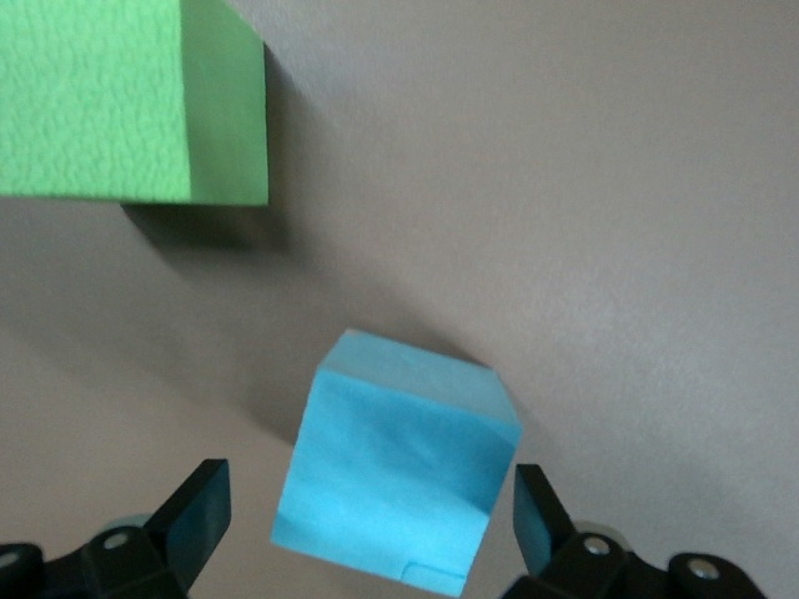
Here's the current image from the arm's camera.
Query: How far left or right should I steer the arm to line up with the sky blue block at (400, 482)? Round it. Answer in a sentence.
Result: I need to move sideways to line up with the sky blue block at (400, 482), and the move is 1 cm to the right.
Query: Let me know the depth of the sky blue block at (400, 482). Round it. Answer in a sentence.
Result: Measured from the camera, the sky blue block at (400, 482) is 14 cm away.
